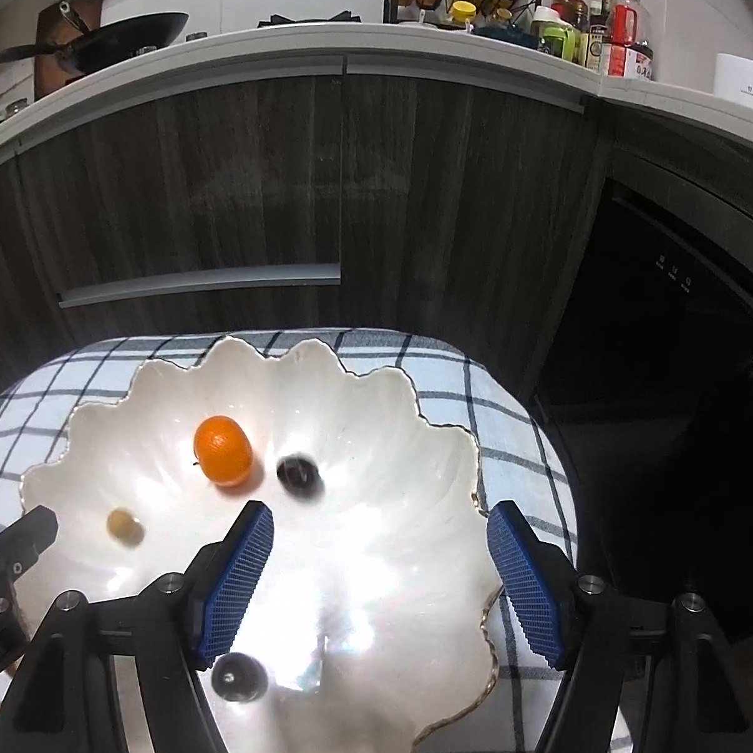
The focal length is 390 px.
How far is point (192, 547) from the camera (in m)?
0.212
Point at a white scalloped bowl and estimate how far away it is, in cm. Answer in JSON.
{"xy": [406, 446], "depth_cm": 22.8}
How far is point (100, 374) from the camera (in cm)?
32.2
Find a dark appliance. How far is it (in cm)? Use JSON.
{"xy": [687, 409], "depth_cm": 35.2}
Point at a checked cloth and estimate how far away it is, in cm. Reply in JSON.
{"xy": [506, 434], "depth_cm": 29.4}
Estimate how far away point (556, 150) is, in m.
0.455
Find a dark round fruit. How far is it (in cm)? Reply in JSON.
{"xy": [299, 471], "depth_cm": 24.6}
